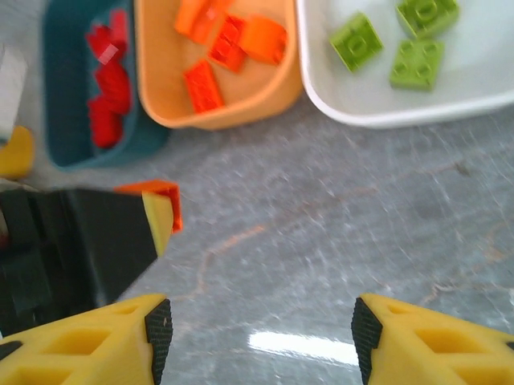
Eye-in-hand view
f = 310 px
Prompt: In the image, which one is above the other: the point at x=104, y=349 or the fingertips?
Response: the fingertips

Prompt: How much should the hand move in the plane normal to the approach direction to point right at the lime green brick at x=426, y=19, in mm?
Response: right: 122 and up: 85

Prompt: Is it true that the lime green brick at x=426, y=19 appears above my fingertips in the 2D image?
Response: yes

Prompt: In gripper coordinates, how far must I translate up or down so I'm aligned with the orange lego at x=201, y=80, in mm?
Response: up: 31

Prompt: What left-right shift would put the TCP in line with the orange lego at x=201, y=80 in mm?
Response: left: 64

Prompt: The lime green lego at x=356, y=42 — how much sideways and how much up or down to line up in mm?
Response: right: 77 and up: 70

